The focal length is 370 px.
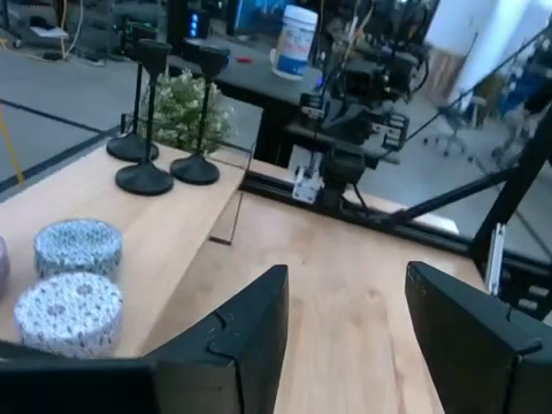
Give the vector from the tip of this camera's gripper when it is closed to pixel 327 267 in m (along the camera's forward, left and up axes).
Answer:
(0.565, -0.074, -0.090)

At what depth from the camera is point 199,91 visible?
681mm

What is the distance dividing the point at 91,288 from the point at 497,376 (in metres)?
0.271

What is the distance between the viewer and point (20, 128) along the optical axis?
270.4cm

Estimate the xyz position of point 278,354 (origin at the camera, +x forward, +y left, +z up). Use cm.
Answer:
(8.9, -0.1, -3.5)

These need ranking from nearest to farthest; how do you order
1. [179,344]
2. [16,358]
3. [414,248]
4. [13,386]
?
[13,386], [179,344], [16,358], [414,248]

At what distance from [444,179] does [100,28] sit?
13.723 feet

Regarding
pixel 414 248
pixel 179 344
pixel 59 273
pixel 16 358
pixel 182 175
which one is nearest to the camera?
pixel 179 344

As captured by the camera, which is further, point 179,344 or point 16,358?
point 16,358

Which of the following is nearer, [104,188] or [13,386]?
[13,386]

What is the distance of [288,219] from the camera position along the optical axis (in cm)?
78.5

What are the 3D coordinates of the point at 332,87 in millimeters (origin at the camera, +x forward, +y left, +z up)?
(577, -90, 186)

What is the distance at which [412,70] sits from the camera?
558mm

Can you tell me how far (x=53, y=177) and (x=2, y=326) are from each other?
0.217 metres

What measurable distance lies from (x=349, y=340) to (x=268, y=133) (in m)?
0.773

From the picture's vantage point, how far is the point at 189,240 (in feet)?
1.338

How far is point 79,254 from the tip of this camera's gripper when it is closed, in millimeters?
255

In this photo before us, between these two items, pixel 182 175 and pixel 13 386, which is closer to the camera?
pixel 13 386

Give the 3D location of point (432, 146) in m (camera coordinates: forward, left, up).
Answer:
(4.841, -2.114, 0.814)

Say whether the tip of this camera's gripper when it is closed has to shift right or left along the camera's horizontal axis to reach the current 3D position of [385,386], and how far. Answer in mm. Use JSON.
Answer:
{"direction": "right", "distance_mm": 125}

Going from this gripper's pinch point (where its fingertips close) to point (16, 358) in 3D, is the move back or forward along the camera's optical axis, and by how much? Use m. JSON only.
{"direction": "forward", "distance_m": 0.117}

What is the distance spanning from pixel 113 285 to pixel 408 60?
512 millimetres

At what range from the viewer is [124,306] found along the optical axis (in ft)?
1.035

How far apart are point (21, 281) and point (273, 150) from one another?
92.5 centimetres

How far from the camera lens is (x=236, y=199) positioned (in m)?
0.797

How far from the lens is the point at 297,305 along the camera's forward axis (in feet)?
1.878

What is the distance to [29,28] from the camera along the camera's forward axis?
412.0 centimetres
